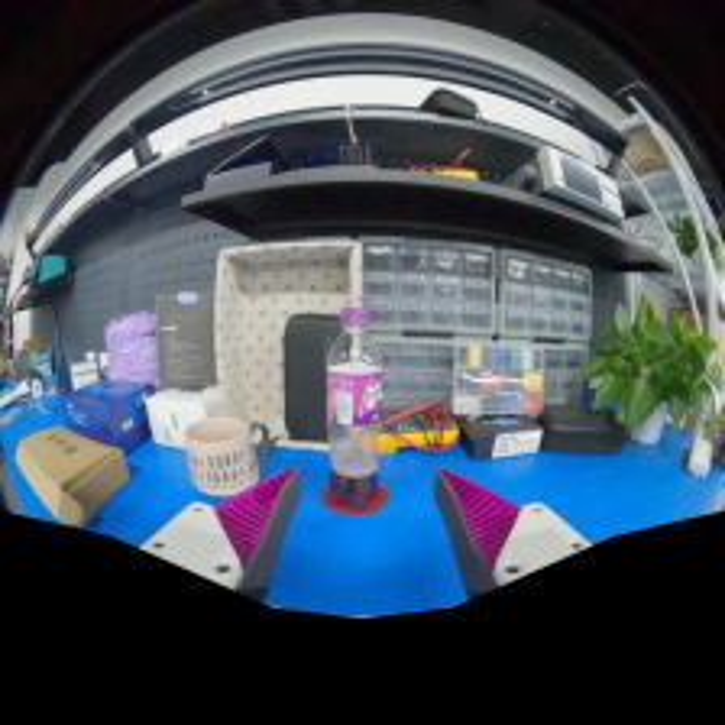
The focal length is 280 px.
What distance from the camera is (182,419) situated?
412 mm

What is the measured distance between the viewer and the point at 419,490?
358mm

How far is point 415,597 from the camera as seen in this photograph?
18.0cm

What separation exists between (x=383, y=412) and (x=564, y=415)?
36.1cm

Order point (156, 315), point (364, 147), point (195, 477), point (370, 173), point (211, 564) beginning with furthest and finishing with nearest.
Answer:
1. point (364, 147)
2. point (156, 315)
3. point (370, 173)
4. point (195, 477)
5. point (211, 564)

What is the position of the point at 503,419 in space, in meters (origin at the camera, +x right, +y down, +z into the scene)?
(0.260, 0.107, 0.474)

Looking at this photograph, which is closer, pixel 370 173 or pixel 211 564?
pixel 211 564

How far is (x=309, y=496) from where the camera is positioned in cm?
33.9

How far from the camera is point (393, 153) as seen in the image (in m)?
0.580

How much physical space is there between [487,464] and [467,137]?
668 mm

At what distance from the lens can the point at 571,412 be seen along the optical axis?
1.454 ft

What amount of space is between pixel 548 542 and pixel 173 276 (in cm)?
95.3

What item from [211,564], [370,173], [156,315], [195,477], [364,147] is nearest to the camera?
[211,564]

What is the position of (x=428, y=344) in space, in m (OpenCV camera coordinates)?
(0.124, -0.032, 0.529)

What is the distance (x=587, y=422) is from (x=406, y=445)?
355 millimetres

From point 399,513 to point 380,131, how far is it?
0.712 m

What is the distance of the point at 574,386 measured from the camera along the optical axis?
529 millimetres

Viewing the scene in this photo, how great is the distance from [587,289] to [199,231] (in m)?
1.049

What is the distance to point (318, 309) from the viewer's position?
1.667 ft

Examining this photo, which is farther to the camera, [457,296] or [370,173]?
[457,296]

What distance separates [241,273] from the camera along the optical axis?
49.2 centimetres

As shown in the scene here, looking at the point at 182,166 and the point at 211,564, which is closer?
the point at 211,564

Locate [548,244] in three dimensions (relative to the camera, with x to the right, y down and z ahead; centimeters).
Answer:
(47.5, -30.0, 56.3)
